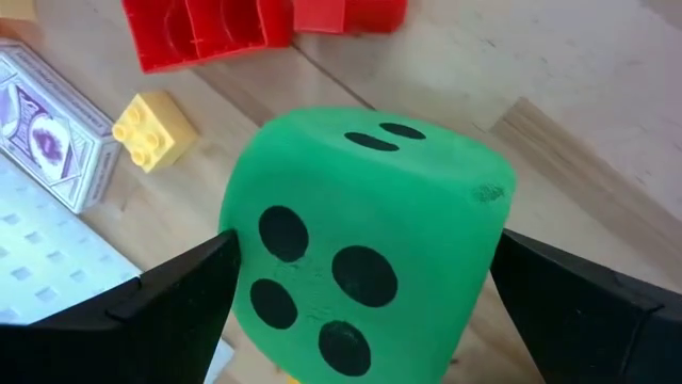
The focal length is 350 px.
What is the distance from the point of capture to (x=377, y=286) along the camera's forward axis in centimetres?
8.4

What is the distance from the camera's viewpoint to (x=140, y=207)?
232mm

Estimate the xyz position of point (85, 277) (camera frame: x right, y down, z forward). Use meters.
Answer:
(-0.166, 0.057, 0.225)

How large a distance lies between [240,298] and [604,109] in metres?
0.15

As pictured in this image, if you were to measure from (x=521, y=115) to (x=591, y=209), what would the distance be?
49 mm

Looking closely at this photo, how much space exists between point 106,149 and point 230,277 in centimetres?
16.3

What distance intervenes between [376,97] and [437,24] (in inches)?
1.50

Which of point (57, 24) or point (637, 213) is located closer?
point (637, 213)

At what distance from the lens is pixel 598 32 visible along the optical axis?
123 mm

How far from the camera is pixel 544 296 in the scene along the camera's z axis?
3.23 inches

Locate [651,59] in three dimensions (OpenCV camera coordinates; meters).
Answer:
(0.109, -0.046, 0.120)

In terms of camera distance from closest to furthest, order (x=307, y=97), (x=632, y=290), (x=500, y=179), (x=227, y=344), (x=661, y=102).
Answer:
1. (x=632, y=290)
2. (x=500, y=179)
3. (x=661, y=102)
4. (x=307, y=97)
5. (x=227, y=344)

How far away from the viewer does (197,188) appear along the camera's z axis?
0.686 ft

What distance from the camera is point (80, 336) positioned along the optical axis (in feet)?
0.16

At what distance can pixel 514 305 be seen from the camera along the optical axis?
0.307ft

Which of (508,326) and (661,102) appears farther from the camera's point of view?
(508,326)

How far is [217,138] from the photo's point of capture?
19.2 cm
